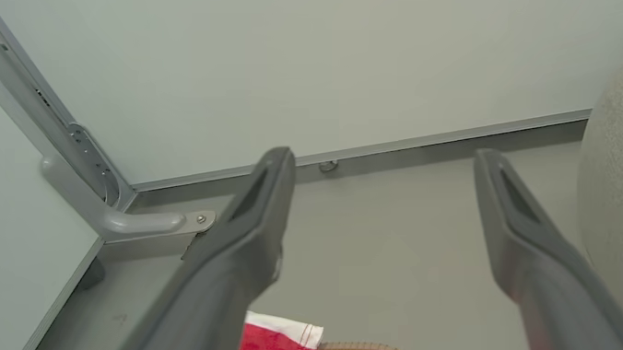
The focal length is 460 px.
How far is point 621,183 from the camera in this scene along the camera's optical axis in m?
0.33

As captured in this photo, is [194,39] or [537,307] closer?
[537,307]

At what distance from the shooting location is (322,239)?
2.547 ft

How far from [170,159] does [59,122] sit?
0.20 metres

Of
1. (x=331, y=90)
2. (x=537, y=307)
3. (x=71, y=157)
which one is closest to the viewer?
(x=537, y=307)

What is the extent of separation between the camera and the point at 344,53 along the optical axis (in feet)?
2.23

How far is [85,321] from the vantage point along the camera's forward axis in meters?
0.83

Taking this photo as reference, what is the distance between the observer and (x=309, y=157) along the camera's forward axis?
32.63 inches

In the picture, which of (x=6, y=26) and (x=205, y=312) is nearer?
(x=205, y=312)

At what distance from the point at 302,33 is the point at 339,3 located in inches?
2.98

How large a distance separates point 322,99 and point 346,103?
4.0 cm

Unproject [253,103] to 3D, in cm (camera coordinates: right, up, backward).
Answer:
(-9.5, 12.1, -77.0)

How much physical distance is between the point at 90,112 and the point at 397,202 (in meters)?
0.57

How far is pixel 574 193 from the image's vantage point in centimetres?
65.5

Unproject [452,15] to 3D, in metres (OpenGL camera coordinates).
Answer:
(0.201, 0.228, -0.608)

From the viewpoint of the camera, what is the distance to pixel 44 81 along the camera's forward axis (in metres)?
0.81

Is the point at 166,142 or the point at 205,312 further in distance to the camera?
the point at 166,142

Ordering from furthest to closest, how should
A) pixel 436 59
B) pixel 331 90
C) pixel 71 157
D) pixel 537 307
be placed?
pixel 71 157, pixel 331 90, pixel 436 59, pixel 537 307

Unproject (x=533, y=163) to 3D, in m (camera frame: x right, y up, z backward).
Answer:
(0.378, 0.017, -0.732)

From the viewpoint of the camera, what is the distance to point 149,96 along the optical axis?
2.608 feet

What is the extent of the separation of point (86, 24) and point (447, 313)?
2.242 ft

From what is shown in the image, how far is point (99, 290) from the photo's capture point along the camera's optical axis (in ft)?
2.87

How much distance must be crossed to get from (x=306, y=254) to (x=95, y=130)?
452 millimetres
